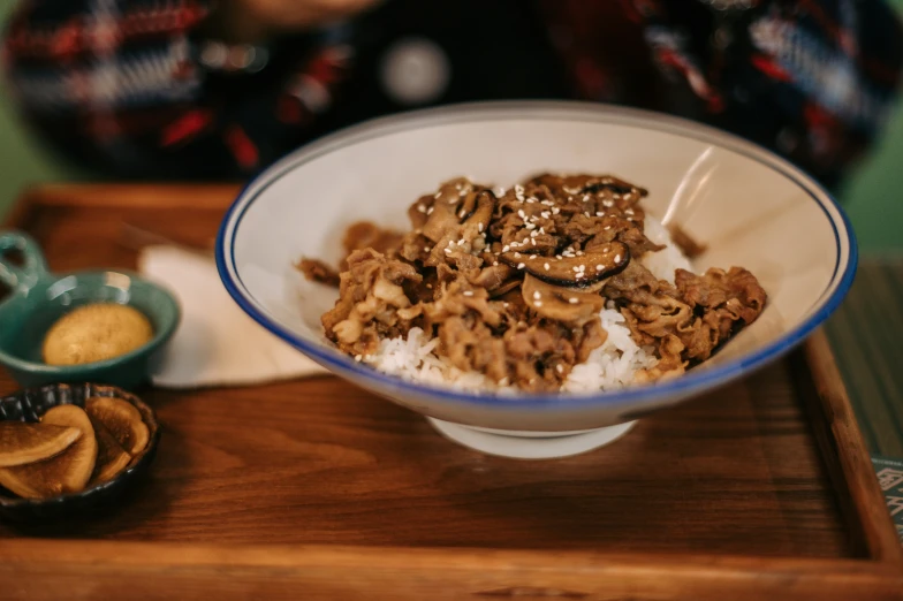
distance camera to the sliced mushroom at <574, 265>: 31 centimetres
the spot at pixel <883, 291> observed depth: 46 centimetres
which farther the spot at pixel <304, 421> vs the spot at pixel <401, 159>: the spot at pixel <401, 159>
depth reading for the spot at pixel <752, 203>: 36 centimetres
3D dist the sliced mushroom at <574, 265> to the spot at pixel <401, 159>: 11 centimetres
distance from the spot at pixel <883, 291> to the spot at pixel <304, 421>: 27 centimetres
